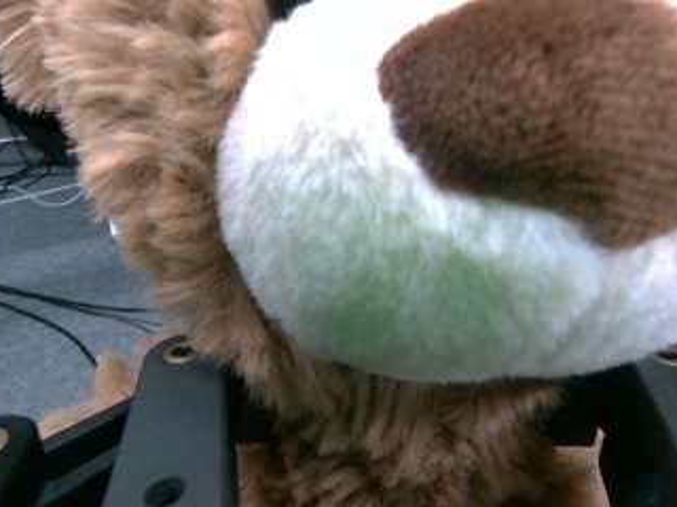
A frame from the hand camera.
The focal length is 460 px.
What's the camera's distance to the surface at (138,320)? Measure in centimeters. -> About 135.8 centimeters.
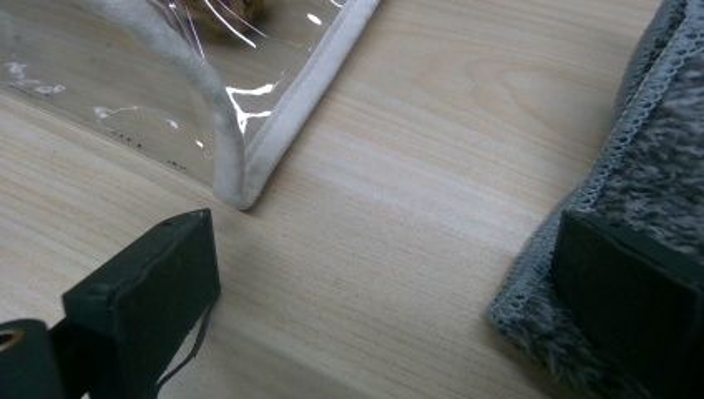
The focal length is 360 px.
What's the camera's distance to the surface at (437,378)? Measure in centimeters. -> About 8.9 centimeters.
